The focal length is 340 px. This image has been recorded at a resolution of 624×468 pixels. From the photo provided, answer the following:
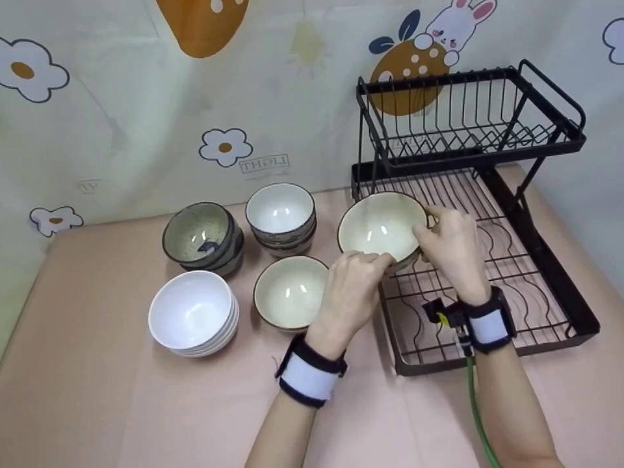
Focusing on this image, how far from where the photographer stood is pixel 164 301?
1.635ft

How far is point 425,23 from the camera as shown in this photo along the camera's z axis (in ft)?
1.528

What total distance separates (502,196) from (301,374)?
500 millimetres

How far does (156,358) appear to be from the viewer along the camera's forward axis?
1.792 feet

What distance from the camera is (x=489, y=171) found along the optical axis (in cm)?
65.5

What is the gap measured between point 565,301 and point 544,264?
2.61 inches

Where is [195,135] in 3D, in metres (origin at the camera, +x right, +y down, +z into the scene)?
(-0.187, -0.158, 0.564)

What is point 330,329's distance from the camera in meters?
0.375

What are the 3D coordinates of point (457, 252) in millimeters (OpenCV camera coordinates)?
(163, 21, 367)

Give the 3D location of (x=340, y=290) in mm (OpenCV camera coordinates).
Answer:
(32, 64, 386)

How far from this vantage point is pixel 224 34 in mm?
420

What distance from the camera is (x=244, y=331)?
55.9 cm

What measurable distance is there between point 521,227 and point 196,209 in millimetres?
570

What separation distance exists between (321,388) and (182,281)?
0.265 m

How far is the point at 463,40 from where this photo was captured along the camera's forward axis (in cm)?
49.1

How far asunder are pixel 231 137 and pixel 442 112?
0.402m

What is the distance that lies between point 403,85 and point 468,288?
330mm

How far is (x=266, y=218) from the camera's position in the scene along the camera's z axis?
60.8cm
